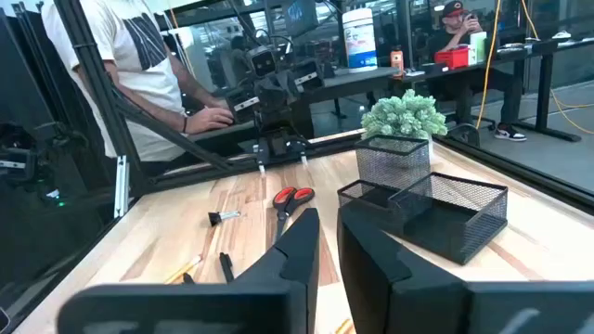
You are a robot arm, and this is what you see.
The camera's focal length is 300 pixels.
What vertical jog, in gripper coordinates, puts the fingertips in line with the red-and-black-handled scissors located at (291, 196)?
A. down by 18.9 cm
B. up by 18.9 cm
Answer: A
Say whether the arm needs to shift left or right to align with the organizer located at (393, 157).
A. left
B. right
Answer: B
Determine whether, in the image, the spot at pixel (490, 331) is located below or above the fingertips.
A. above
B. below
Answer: B
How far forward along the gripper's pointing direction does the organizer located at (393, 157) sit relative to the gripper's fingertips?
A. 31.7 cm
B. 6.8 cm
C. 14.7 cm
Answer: A
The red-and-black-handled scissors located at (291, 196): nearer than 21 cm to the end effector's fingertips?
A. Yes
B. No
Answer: B
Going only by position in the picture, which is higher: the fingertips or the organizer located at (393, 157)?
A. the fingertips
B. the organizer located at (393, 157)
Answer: B
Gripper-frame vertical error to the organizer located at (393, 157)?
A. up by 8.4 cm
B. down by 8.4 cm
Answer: B
